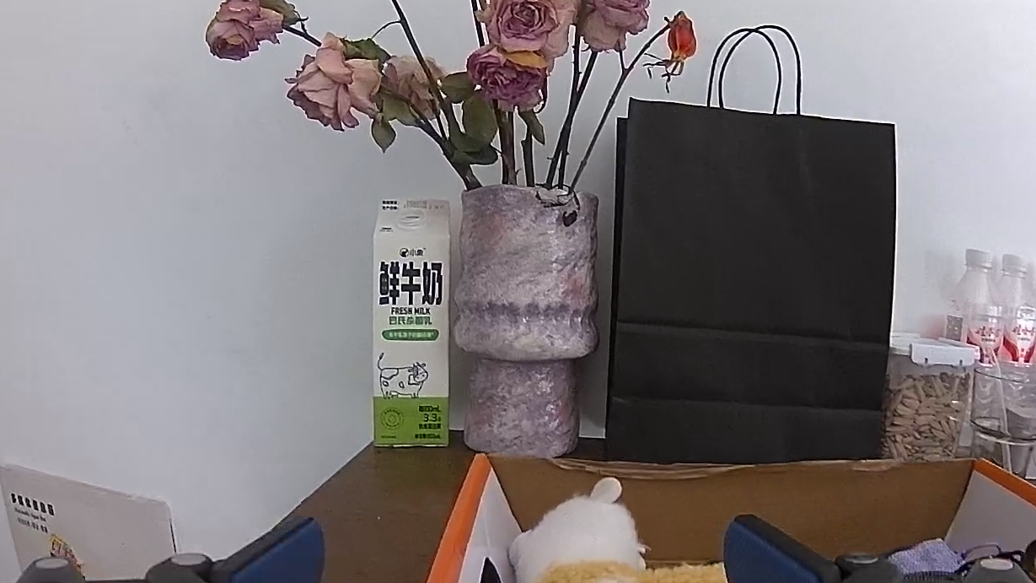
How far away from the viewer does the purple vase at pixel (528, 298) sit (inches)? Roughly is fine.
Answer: roughly 20 in
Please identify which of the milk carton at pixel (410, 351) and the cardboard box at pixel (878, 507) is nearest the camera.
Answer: the cardboard box
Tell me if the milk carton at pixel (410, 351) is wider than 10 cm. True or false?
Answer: false
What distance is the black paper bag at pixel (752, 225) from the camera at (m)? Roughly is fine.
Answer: roughly 0.51 m
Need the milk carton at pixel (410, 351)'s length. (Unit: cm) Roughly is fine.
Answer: roughly 23 cm
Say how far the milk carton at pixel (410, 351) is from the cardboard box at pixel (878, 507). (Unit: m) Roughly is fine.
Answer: roughly 0.41 m
